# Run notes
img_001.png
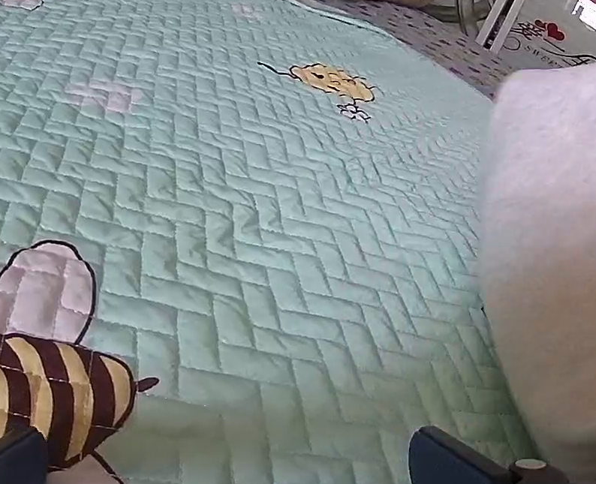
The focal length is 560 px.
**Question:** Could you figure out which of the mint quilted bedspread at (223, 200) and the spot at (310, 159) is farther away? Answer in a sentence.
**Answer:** It would be the spot at (310, 159).

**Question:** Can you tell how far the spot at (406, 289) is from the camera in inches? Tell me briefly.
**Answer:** About 11.9 in.

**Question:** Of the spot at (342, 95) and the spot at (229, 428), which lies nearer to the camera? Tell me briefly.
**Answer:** the spot at (229, 428)

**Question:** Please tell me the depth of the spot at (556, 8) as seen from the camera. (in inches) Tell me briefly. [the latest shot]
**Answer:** Approximately 80.5 in.

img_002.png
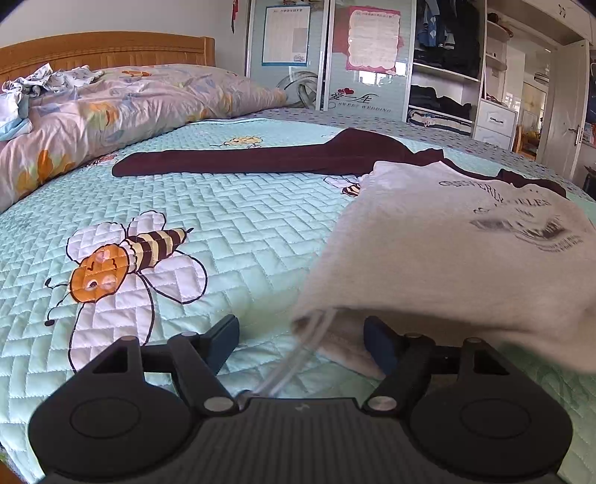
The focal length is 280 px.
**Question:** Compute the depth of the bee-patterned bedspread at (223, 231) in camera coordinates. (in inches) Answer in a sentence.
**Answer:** It's roughly 9.3 in from the lens.

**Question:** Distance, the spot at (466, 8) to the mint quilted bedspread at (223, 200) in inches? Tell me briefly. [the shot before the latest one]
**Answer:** Roughly 92.1 in.

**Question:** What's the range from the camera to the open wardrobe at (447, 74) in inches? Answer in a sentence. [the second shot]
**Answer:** It's 72.9 in away.

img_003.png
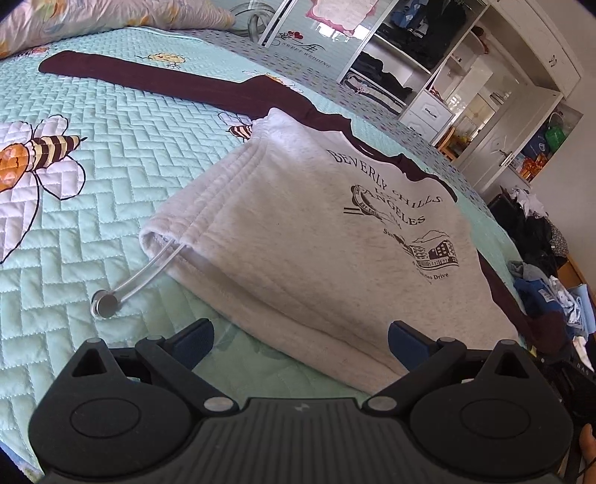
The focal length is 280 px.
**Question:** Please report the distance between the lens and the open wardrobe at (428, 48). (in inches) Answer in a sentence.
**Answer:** I'd estimate 69.3 in.

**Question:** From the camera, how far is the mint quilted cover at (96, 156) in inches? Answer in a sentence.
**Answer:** It's 7.4 in away.

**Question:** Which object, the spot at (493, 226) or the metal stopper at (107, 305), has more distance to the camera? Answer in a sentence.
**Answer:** The spot at (493, 226) is the more distant one.

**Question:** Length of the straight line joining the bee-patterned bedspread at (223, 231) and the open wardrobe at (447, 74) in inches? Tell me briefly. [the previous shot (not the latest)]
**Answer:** About 105.3 in.

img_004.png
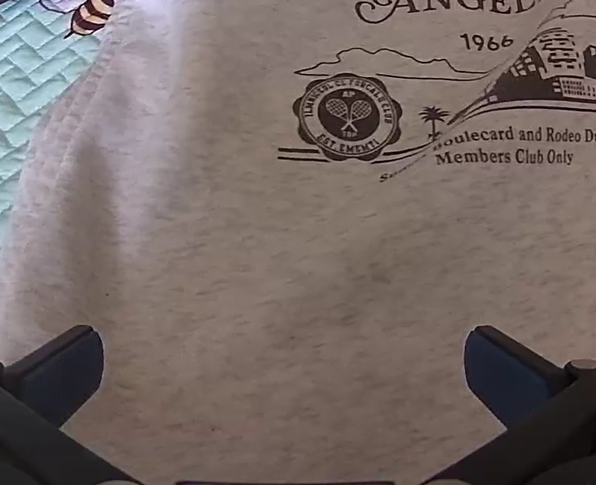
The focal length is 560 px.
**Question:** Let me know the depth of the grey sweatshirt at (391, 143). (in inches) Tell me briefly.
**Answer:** Looks like 9.5 in.

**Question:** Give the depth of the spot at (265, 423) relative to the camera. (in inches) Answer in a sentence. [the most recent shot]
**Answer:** Its depth is about 7.5 in.

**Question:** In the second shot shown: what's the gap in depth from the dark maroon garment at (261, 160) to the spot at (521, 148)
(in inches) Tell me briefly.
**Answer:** 77.6 in.

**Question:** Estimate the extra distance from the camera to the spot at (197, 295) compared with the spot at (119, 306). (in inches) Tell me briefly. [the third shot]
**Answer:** Something like 1.2 in.

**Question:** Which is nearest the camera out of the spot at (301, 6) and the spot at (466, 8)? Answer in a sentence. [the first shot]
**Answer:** The spot at (301, 6) is nearer.

